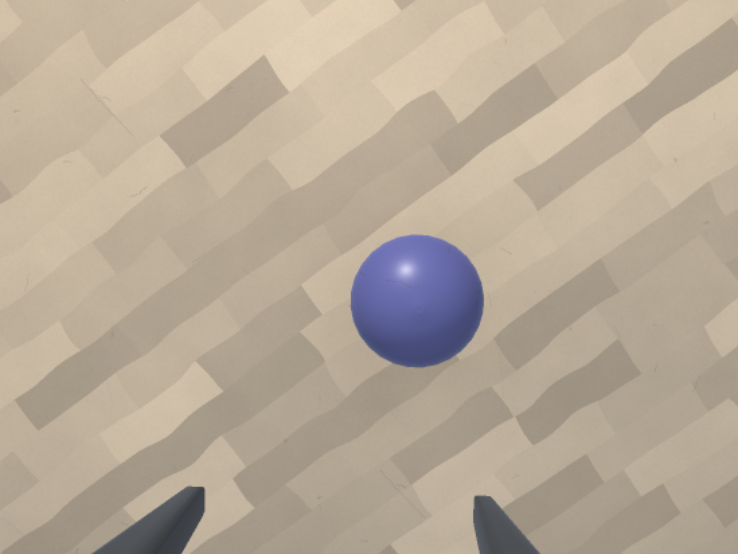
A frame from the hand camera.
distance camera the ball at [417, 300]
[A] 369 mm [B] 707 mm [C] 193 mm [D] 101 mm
C
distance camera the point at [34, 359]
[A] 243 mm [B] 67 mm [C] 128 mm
A
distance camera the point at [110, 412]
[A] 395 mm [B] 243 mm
B
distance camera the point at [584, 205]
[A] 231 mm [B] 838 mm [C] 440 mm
A
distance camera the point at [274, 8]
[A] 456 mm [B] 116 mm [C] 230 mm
C
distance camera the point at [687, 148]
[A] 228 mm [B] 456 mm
A
